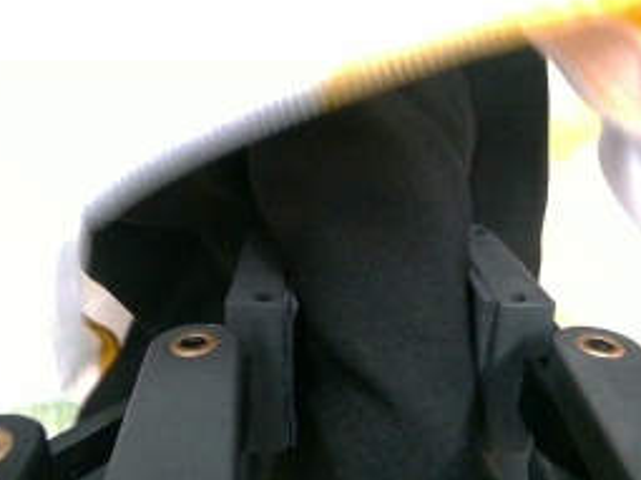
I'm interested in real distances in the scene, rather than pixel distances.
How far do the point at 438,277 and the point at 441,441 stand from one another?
24mm

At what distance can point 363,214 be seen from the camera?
84mm

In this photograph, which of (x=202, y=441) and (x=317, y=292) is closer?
(x=202, y=441)

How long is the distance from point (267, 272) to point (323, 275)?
1.0 cm

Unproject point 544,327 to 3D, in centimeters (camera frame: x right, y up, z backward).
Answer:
(3.2, -1.3, -7.8)

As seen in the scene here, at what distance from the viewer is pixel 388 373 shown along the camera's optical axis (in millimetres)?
77

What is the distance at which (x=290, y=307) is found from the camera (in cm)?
8.1

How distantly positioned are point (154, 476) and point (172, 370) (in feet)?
0.057

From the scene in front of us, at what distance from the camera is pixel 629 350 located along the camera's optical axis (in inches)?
2.88

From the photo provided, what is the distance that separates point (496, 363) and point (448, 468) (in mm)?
17

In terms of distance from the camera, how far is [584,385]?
0.066m

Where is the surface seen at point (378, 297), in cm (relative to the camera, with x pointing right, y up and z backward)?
(0.9, -0.9, -8.0)

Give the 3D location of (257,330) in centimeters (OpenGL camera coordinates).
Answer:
(-0.9, -1.3, -7.8)

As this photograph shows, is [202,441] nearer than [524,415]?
Yes

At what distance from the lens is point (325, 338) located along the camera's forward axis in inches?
3.10

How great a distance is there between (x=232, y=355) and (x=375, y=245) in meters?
0.027

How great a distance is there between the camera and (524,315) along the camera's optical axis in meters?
0.077

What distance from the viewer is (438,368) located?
3.07 inches

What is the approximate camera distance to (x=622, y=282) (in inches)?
8.74

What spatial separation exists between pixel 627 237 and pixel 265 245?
0.200 meters
